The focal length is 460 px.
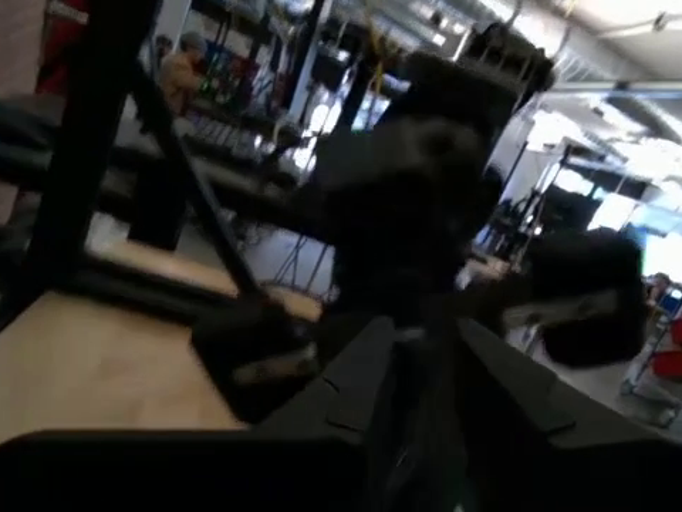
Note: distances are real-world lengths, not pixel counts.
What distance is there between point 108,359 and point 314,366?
274 millimetres

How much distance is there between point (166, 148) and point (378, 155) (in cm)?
30.3

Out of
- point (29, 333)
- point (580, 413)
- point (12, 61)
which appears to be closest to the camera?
point (580, 413)

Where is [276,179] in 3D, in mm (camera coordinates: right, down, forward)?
(-128, -152, 942)

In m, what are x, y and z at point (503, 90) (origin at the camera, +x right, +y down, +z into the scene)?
(0.087, -0.088, 0.240)

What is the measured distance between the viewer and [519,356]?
80mm

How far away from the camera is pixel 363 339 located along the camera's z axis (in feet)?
0.296

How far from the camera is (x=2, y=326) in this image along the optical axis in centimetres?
39.4

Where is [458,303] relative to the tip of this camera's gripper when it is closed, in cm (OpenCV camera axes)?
(3.0, 0.1, 8.0)

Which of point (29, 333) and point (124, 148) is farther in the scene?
point (124, 148)

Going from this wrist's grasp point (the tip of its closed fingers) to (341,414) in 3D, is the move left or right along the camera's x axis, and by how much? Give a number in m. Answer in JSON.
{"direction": "left", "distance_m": 0.019}

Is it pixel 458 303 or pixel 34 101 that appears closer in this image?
pixel 458 303

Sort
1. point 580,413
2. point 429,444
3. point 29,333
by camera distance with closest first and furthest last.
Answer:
point 580,413
point 429,444
point 29,333

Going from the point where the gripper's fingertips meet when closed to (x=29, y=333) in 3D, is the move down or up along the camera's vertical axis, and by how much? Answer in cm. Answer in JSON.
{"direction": "down", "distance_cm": 4.5}

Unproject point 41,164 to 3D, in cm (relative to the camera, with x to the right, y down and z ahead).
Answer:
(-46.2, -14.2, 74.9)

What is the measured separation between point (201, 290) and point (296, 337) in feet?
1.212

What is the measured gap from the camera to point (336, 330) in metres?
0.191

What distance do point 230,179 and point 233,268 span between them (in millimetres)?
398

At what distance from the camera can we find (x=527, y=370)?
0.074m

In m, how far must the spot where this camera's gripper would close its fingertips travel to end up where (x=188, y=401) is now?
0.336

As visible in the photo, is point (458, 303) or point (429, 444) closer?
point (429, 444)

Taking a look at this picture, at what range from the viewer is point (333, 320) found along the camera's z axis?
0.197m

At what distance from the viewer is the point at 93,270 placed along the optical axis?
497mm

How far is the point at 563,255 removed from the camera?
178 millimetres

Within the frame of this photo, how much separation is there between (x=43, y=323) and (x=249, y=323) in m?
0.304

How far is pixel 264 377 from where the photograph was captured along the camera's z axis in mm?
211

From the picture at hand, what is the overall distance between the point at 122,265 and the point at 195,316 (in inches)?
4.05
